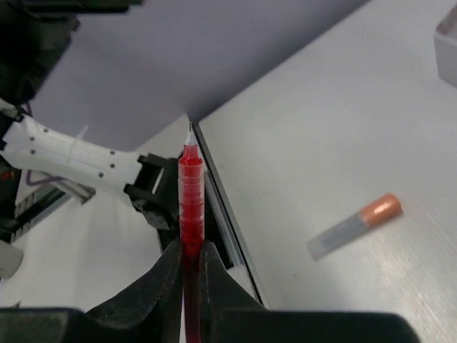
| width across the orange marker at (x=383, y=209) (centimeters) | 2.6 |
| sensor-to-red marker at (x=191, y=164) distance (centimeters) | 12.4 |
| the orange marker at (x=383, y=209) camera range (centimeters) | 39.5 |
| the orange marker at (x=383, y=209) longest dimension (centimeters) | 11.9 |
